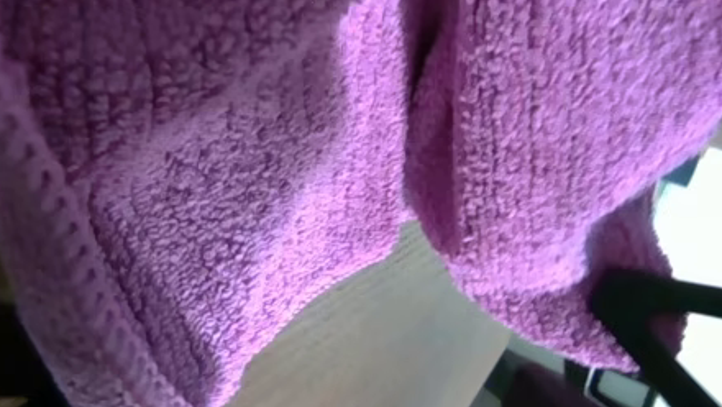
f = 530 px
The range from the camera to the point at (x=535, y=81) is 12 centimeters.
A string stretched from the point at (x=94, y=7) to the point at (x=261, y=256) would measure 6 centimeters.
The direct distance between the point at (x=171, y=201) and the point at (x=535, y=81) works out to 8 centimeters.
The image puts the point at (x=171, y=201) at a depth of 8 centimeters.
A straight line from the point at (x=522, y=153) to the point at (x=2, y=48) would be 11 centimeters long.
From the lens, the point at (x=652, y=40) is about 12 centimeters away.
The difference in camera distance, the point at (x=261, y=256) minus the point at (x=94, y=7), is 5 centimeters.
Of the point at (x=2, y=48) and the point at (x=522, y=153), the camera is farther from the point at (x=522, y=153).
